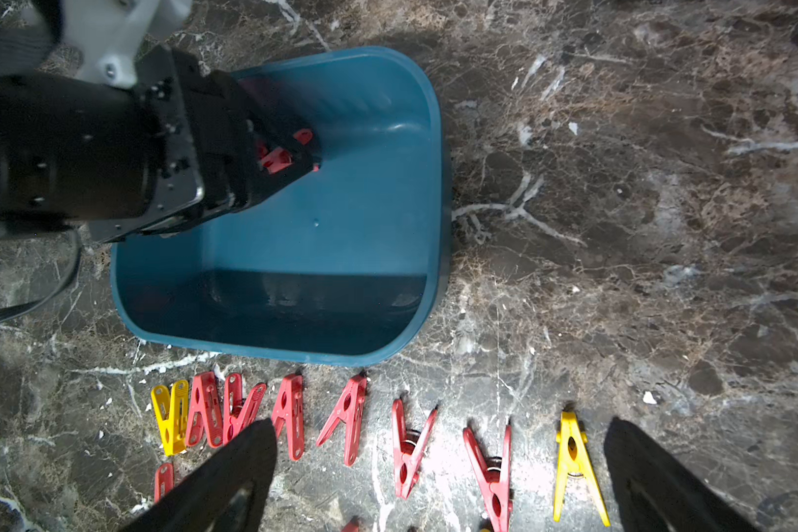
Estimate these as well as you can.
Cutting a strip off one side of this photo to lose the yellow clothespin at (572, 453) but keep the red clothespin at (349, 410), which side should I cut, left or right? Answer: right
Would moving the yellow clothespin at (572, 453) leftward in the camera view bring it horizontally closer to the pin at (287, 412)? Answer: yes
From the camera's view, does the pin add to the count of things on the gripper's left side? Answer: yes
